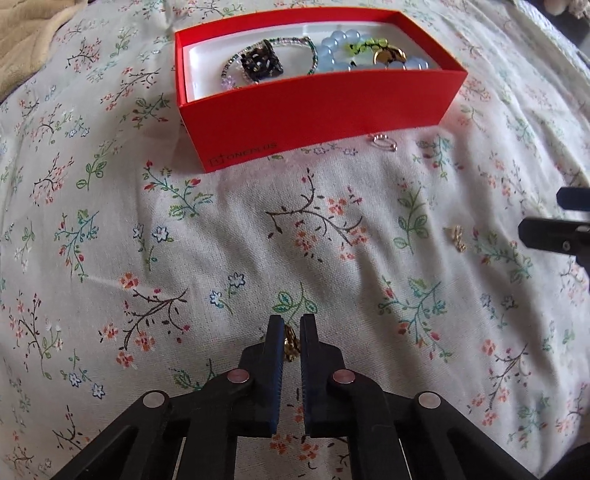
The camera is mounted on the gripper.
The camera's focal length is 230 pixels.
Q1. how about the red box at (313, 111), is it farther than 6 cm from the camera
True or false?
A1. True.

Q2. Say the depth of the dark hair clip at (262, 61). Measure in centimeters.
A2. Approx. 13.0 cm.

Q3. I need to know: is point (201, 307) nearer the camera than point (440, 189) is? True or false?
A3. True.

